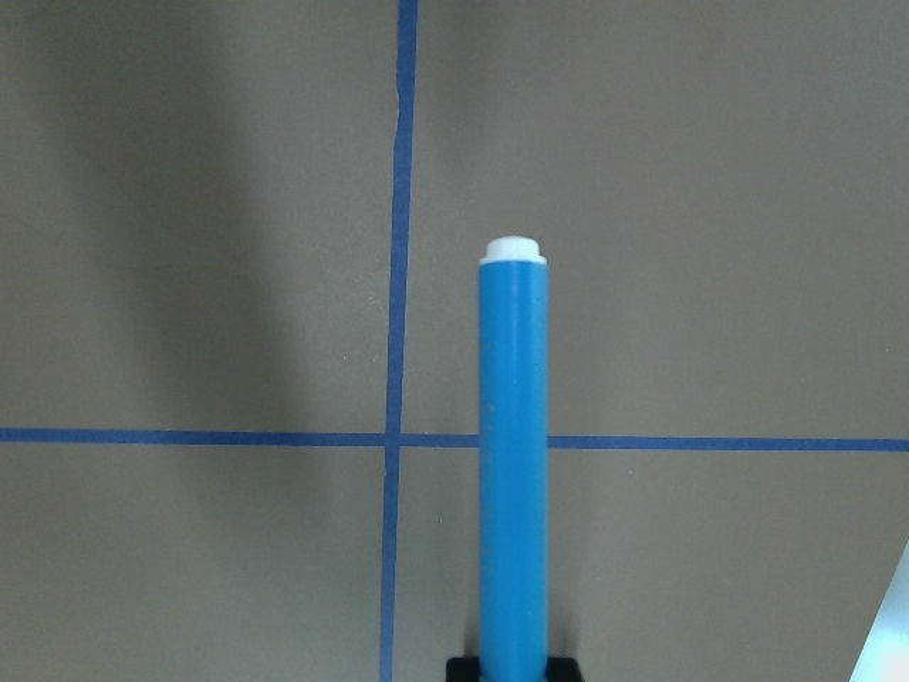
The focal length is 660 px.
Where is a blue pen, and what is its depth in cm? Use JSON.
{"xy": [513, 269], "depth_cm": 13.4}
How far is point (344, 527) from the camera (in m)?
0.46
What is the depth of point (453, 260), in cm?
39.1
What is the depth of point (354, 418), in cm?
42.9
